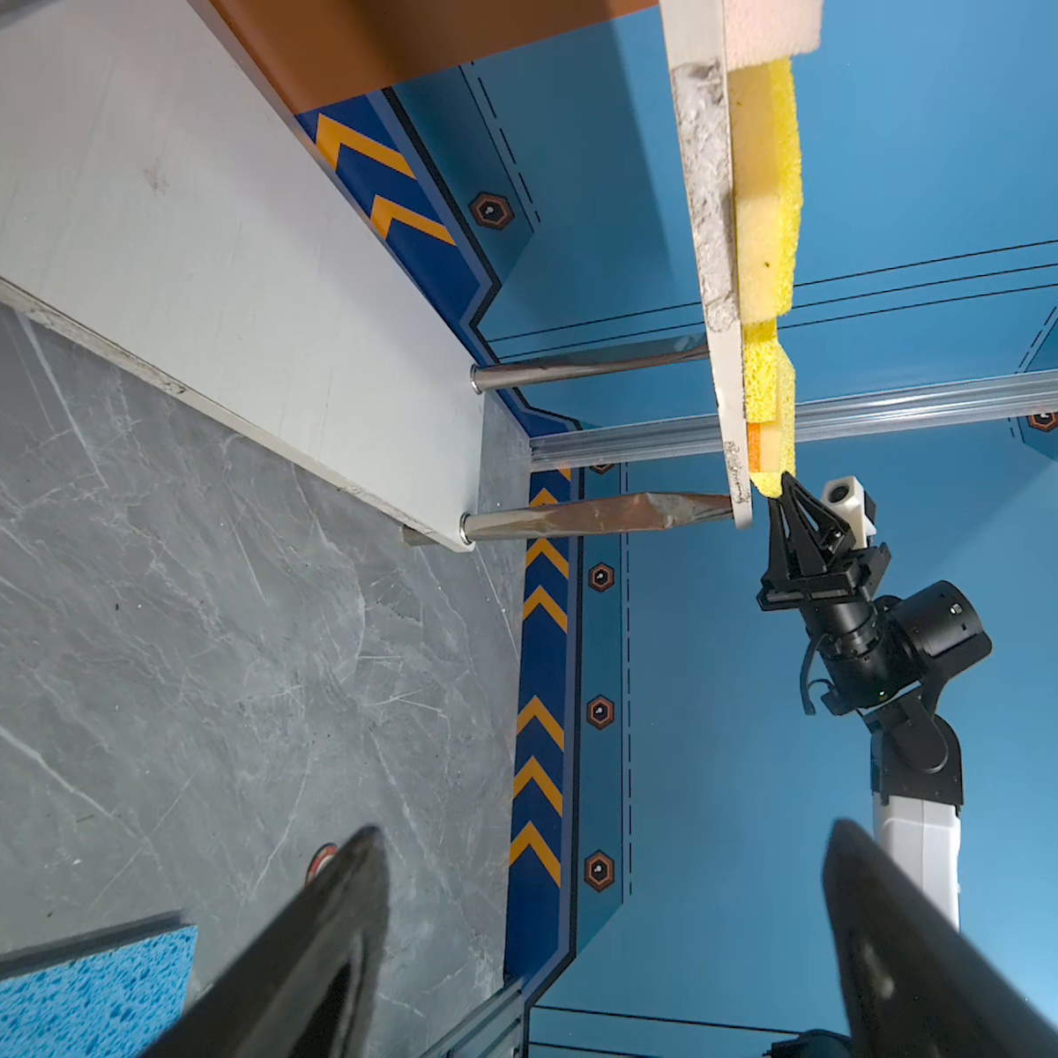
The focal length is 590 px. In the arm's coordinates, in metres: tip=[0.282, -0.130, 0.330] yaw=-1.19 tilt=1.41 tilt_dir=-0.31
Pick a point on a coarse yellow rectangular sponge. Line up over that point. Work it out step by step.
Coarse yellow rectangular sponge: at (763, 85)
Spot straight below the gripper: left of the picture
Gap right in the picture: about 0.030 m
Gap up in the picture: about 0.204 m
Picture right, in the arm's axes = (cos(yaw), sin(yaw)) = (cos(-1.19), sin(-1.19)) = (0.372, -0.928)
Picture up, in the arm's axes = (-sin(yaw), cos(yaw)) = (0.928, 0.372)
Move = gap right * picture right + gap up * picture up = 0.030 * (0.372, -0.928) + 0.204 * (0.928, 0.372) = (0.200, 0.048) m
Target = tip + move = (0.282, -0.130) + (0.200, 0.048) = (0.482, -0.082) m
Distance to move = sqrt(0.200^2 + 0.048^2) = 0.206 m
Lined up to begin with (within 0.02 m)? 0.206 >= 0.02, so no
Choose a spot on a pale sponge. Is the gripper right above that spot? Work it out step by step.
Pale sponge: at (768, 372)
Spot straight below the gripper: left of the picture
Gap right in the picture: about 0.152 m
Gap up in the picture: about 0.186 m
Picture right, in the arm's axes = (cos(yaw), sin(yaw)) = (cos(-1.19), sin(-1.19)) = (0.372, -0.928)
Picture up, in the arm's axes = (-sin(yaw), cos(yaw)) = (0.928, 0.372)
Move = gap right * picture right + gap up * picture up = 0.152 * (0.372, -0.928) + 0.186 * (0.928, 0.372) = (0.229, -0.072) m
Target = tip + move = (0.282, -0.130) + (0.229, -0.072) = (0.511, -0.202) m
Distance to move = sqrt(0.229^2 + (-0.072)^2) = 0.240 m
Lined up (within 0.02 m)? 0.240 >= 0.02, so no
